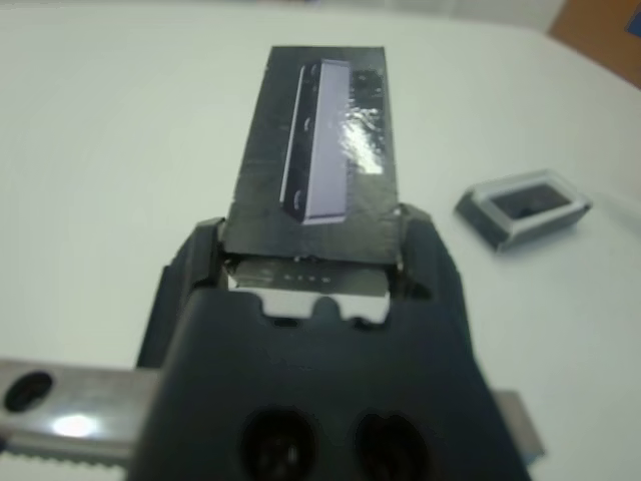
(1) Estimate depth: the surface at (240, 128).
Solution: I'd estimate 27.3 centimeters.
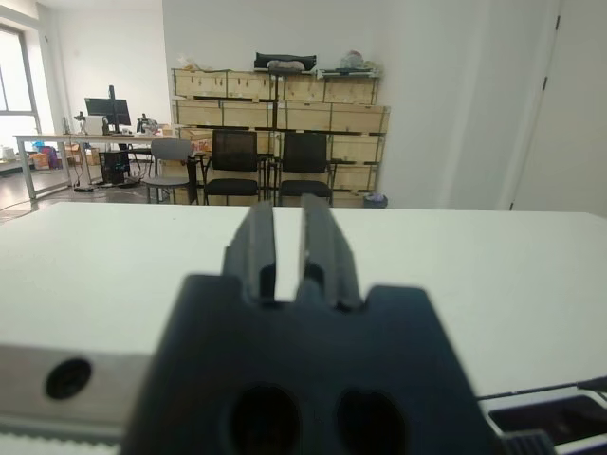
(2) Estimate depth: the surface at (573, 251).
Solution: I'd estimate 50.7 centimeters.
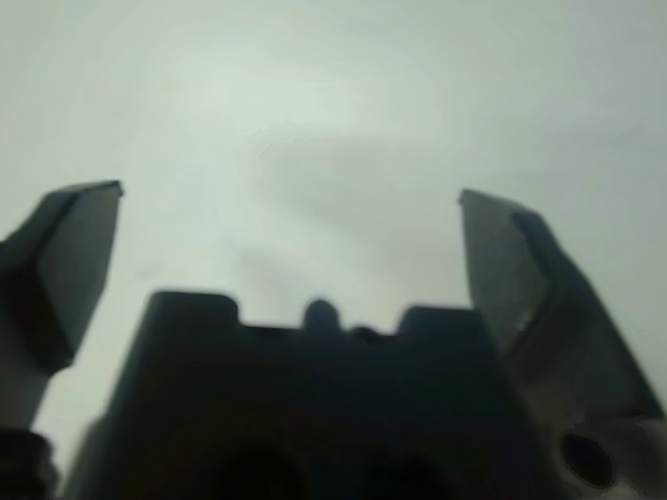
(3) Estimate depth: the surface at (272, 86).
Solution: I'd estimate 14.6 centimeters.
